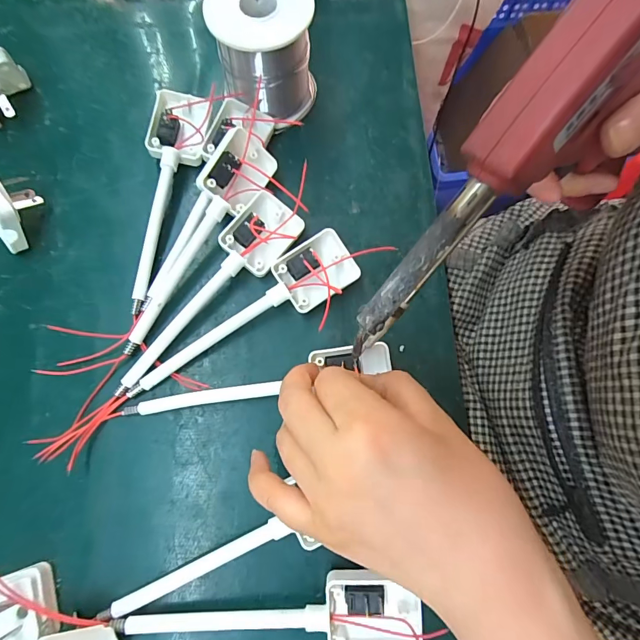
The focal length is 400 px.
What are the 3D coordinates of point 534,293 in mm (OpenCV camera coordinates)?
(173, -21, 328)

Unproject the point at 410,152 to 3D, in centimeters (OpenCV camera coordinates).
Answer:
(6.5, -12.1, 29.5)

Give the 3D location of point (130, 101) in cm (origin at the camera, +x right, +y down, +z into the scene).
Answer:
(-14.3, -16.3, 30.0)

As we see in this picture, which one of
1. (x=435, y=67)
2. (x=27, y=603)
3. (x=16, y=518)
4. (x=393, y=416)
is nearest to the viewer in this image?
(x=393, y=416)

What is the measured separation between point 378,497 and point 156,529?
146 mm

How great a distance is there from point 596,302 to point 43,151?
37.6 cm

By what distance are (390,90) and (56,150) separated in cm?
25.1

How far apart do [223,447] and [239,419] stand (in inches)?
0.75

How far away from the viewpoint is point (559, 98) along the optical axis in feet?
0.494

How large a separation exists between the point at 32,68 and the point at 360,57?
0.250 meters

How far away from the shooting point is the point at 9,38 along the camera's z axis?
0.310 meters

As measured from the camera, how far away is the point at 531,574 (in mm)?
145

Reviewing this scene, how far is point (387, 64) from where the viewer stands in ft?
1.035

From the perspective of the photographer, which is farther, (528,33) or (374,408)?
(528,33)

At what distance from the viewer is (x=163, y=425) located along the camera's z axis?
0.238 metres

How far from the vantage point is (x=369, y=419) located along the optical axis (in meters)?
0.152

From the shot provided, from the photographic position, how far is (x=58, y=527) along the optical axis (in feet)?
0.727

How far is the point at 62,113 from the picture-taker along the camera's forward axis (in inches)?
11.67

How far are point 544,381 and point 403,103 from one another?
23.0cm

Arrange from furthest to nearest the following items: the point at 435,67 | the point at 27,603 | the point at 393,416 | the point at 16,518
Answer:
the point at 435,67 > the point at 16,518 > the point at 27,603 > the point at 393,416

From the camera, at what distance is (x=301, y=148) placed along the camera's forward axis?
295 mm

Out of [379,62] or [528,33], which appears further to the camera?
[528,33]
